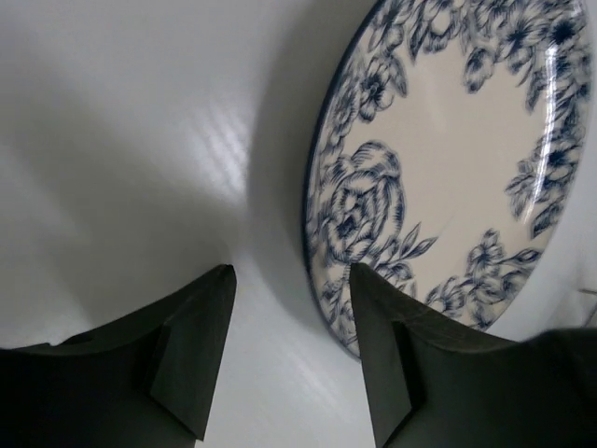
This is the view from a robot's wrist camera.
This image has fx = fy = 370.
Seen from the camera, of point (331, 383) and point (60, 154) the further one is point (331, 383).
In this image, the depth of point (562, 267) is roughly 34.3 centimeters.
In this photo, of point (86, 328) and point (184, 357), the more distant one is point (86, 328).
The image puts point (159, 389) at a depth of 8.0 centimeters.
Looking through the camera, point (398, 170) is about 17.9 centimeters away.
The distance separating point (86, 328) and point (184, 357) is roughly 5.4 centimeters.
